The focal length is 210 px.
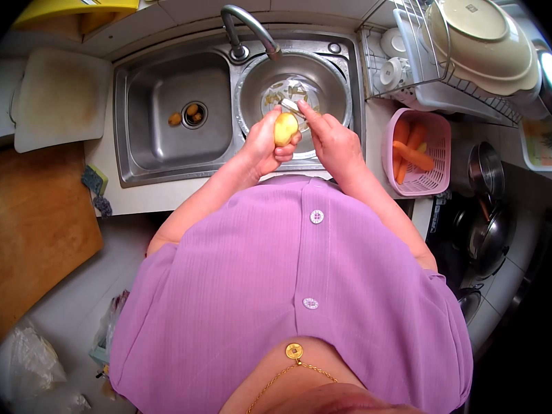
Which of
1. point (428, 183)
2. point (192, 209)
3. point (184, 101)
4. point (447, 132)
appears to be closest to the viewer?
point (192, 209)

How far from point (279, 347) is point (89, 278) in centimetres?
88.7

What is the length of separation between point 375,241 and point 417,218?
591mm

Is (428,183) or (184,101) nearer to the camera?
(428,183)

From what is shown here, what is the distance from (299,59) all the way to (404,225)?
51.4cm

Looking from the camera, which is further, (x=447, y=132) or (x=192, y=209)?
(x=447, y=132)

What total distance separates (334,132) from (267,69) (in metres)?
0.363

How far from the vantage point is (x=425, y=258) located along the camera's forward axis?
29.8 cm

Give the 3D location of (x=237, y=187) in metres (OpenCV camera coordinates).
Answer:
(-0.061, -0.031, 0.333)

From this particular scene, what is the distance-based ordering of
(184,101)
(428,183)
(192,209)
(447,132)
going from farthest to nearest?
(184,101) → (428,183) → (447,132) → (192,209)

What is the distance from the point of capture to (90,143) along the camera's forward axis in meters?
0.480

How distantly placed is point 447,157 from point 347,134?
43.9 centimetres

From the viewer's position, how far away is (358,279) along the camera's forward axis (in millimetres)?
188

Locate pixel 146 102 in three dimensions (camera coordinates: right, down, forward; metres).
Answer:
(-0.461, -0.385, 0.589)

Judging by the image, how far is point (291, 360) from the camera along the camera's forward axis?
13.9 centimetres

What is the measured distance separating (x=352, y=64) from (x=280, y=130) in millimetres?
403

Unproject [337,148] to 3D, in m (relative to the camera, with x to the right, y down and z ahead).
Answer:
(0.091, -0.087, 0.299)

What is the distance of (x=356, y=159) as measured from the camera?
31.3cm

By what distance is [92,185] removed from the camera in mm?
498

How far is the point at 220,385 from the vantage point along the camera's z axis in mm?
113

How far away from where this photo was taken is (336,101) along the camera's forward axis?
567 mm

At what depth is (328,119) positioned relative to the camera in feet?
1.001
